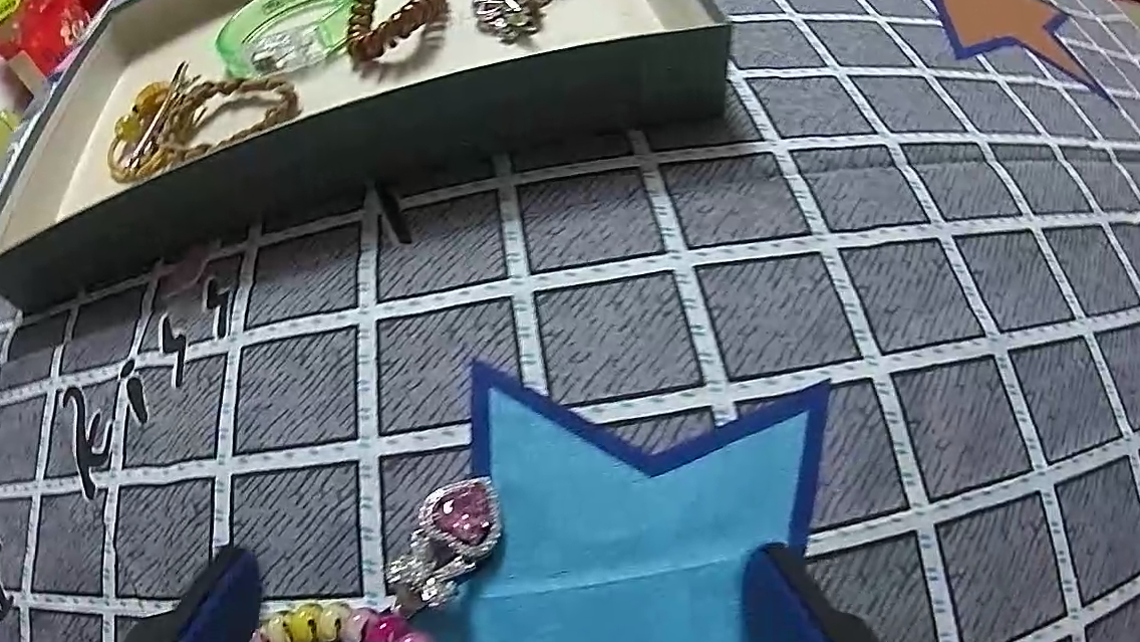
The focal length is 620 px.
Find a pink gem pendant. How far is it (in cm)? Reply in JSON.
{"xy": [457, 528], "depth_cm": 13.1}
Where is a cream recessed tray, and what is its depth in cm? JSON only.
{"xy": [635, 47], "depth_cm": 15.3}
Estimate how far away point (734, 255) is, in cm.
15.6
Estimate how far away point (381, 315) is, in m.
0.168
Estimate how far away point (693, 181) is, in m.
0.169
